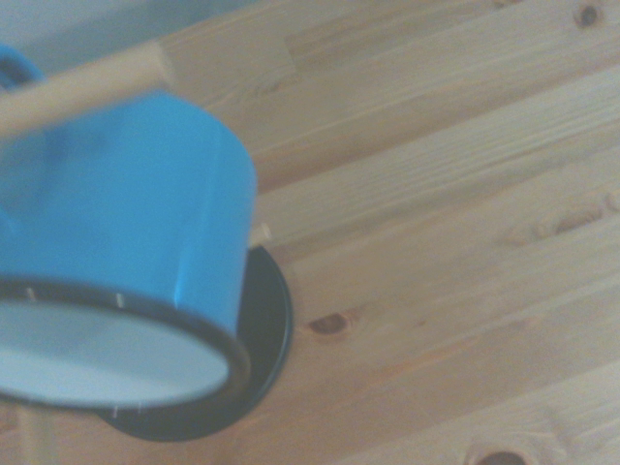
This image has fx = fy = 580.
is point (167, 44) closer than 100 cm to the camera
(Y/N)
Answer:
Y.
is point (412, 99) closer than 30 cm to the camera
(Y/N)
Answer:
N.
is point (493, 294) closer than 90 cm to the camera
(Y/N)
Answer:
Y.
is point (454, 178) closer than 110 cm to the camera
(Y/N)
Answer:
Y.
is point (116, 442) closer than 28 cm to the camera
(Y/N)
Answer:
N.
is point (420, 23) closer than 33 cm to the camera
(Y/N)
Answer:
N.
